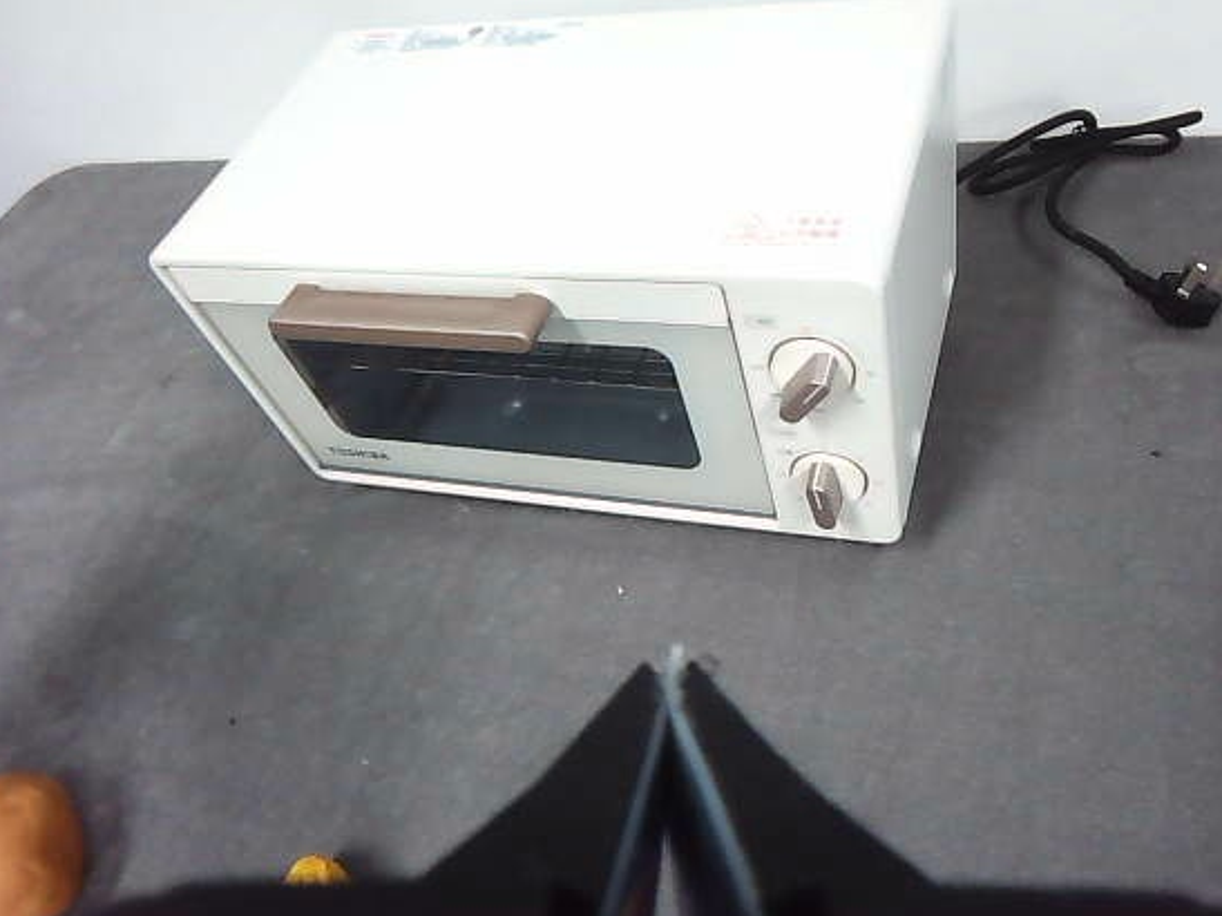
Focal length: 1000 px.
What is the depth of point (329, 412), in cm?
57.4
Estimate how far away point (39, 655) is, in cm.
61.8
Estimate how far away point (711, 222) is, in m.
0.413
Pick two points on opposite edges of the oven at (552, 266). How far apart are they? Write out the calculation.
Real size ≈ 26.5 cm
Edge pixels: (552, 18), (552, 506)
Size in the image = 506 − 18 = 488 px
